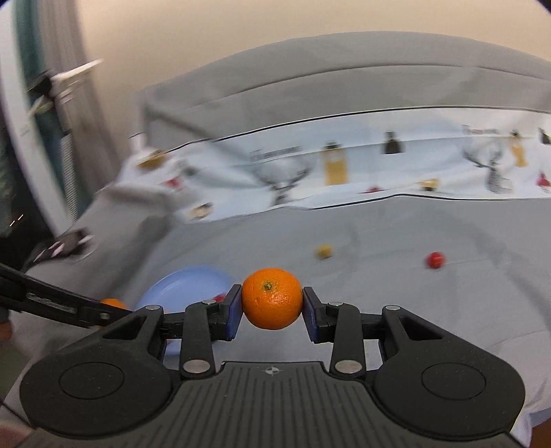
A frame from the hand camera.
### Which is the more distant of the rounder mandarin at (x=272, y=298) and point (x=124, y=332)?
rounder mandarin at (x=272, y=298)

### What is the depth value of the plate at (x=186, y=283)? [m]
0.47

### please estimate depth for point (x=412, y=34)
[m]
0.47

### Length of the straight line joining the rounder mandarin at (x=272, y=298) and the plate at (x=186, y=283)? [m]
0.40

